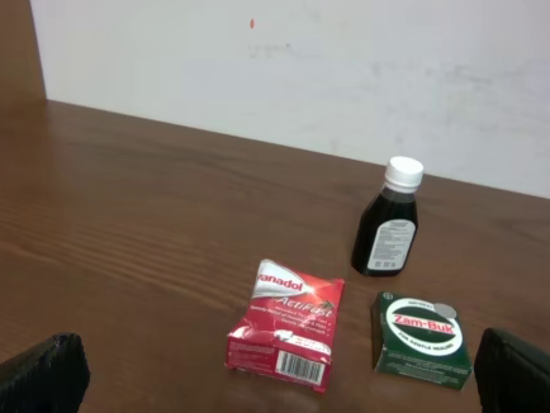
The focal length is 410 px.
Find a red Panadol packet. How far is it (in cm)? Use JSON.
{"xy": [281, 337], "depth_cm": 26.7}
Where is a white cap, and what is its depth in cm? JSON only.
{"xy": [404, 169], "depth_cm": 33.5}
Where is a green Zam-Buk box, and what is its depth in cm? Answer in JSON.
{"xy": [418, 345], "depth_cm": 28.7}
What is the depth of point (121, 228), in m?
0.41
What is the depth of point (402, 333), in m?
0.29
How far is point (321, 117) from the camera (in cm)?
59.6
